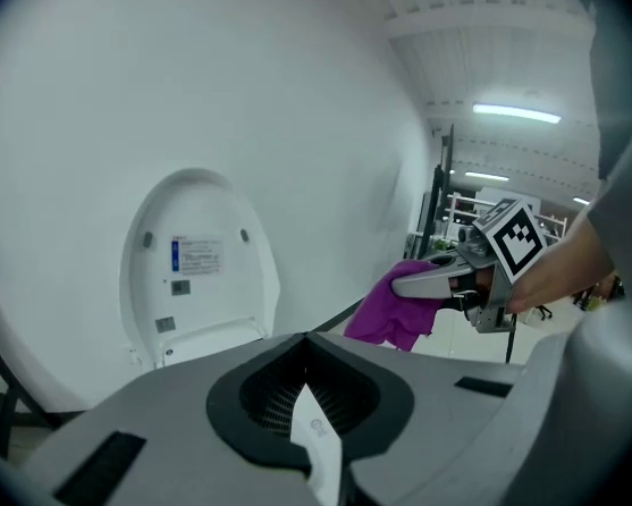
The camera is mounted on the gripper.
Input: The lid at (x=202, y=263) or the cloth at (x=395, y=310): which one is farther away from the camera?
Output: Of the lid at (x=202, y=263) and the cloth at (x=395, y=310), the one farther from the camera is the lid.
Input: Give the depth of the spot at pixel (x=301, y=203) relative to the camera. (in millimeters)
Output: Looking through the camera, the spot at pixel (x=301, y=203) is about 798 mm away.
Input: For this image, determine the depth of the spot at pixel (x=303, y=222). (in millimeters)
Output: The distance between the lens and the spot at pixel (x=303, y=222) is 844 mm.
Input: Do you think the spot at pixel (x=335, y=97) or the spot at pixel (x=388, y=193) is closer to the camera?
Output: Between the spot at pixel (x=335, y=97) and the spot at pixel (x=388, y=193), the one that comes first in depth is the spot at pixel (x=335, y=97).
Input: Tell which is farther away: the spot at pixel (x=281, y=328) or the spot at pixel (x=393, y=285).
Output: Looking at the spot at pixel (x=281, y=328) and the spot at pixel (x=393, y=285), the one further back is the spot at pixel (x=281, y=328).
